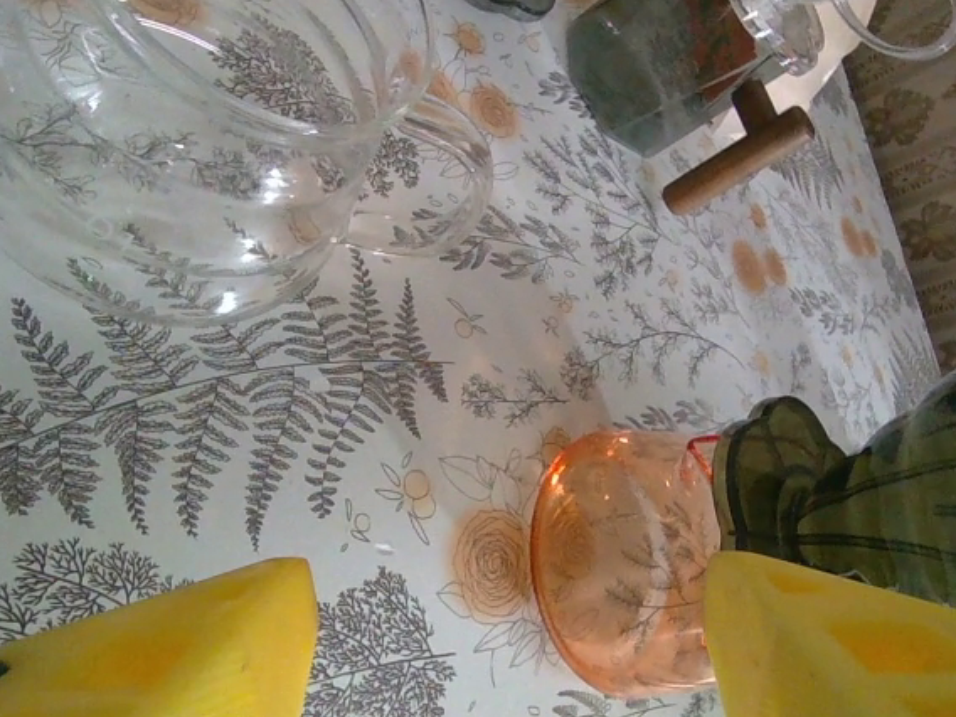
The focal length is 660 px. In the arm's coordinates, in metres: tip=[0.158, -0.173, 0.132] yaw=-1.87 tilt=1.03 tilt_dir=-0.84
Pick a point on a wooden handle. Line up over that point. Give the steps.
Wooden handle: at (773, 133)
Where the gripper would land: (220, 595)
Offset right in the image ≈ 0.208 m
Offset up in the image ≈ 0.211 m
Image right, in the arm's axes = (cos(yaw), sin(yaw)) = (cos(-1.87), sin(-1.87)) = (-0.295, -0.956)
Image up, in the arm's axes = (-sin(yaw), cos(yaw)) = (0.956, -0.295)
Move = offset right × image right + offset up × image up = 0.208 × (-0.295, -0.956) + 0.211 × (0.956, -0.295) = (0.140, -0.261) m
Target = tip + move = (0.158, -0.173) + (0.140, -0.261) = (0.298, -0.434) m
Length of the move = √(0.140² + (-0.261)²) = 0.296 m
Lined up before moving (within 0.02 m)? 0.296 ≥ 0.02, so no
